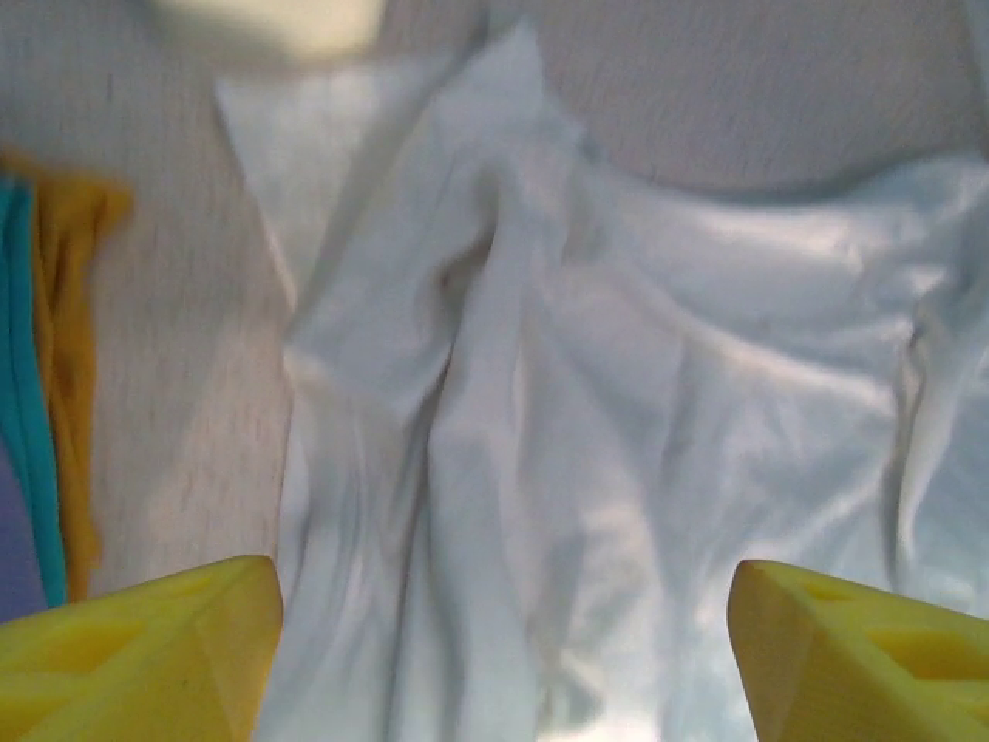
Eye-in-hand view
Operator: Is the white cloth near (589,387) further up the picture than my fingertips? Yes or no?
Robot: Yes.
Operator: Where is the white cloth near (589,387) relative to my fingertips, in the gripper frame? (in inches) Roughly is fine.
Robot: 2 in right, then 3 in down, then 9 in forward.
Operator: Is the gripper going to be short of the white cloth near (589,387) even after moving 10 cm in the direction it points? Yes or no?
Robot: Yes.
